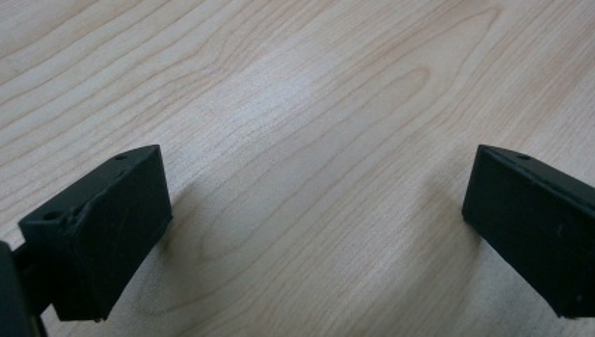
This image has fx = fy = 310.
Estimate the camera's range to the surface at (379, 104).
4.5 in
Need the farther of the surface at (358, 21) and the surface at (421, 249) from the camera.
the surface at (358, 21)
Determine whether the surface at (345, 101) is located at a distance greater than 8 in from the camera. True or false?
false
what is distance of the surface at (257, 146) to the camera
4.2 in
Roughly how far is the surface at (170, 153) from the surface at (345, 101) in the actual scene?
2.6 in
How far off is the surface at (296, 75) from whoever took this picture?
4.6 in
Say the depth of the surface at (170, 153).
4.1 in
